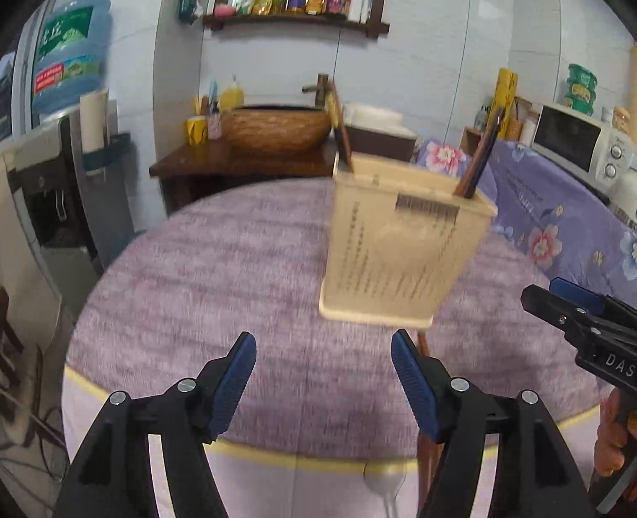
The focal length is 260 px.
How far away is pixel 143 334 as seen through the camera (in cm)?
21.8

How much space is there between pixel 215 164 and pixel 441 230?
66.6cm

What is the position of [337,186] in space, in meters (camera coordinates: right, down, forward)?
(0.014, -0.053, 0.181)

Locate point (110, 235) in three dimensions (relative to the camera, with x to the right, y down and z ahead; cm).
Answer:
(-71.0, -8.7, 66.4)

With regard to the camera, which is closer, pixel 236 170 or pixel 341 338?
pixel 341 338

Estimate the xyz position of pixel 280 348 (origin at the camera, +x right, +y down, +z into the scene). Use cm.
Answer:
(-3.7, 8.5, 23.3)

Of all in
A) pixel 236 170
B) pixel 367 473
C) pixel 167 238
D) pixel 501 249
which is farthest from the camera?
pixel 236 170

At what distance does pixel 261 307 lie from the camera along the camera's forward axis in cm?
27.1

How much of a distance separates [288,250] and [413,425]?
10.48 inches

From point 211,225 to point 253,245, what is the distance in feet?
0.306

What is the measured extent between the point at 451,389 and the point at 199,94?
125.9 centimetres

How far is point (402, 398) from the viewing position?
20.0 centimetres

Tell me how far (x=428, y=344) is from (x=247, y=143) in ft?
2.326

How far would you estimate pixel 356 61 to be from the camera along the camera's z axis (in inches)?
33.63

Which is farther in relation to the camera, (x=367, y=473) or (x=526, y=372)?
(x=526, y=372)

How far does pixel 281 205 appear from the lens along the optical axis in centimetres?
45.9

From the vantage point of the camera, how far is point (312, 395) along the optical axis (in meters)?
0.198

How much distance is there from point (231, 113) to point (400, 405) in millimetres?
799

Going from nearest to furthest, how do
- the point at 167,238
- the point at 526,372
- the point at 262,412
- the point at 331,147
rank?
the point at 262,412 < the point at 526,372 < the point at 167,238 < the point at 331,147

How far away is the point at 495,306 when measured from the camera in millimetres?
301

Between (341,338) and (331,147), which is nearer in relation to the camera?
(341,338)

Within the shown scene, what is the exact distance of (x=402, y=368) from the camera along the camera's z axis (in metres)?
0.095

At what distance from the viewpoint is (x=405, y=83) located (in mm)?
913
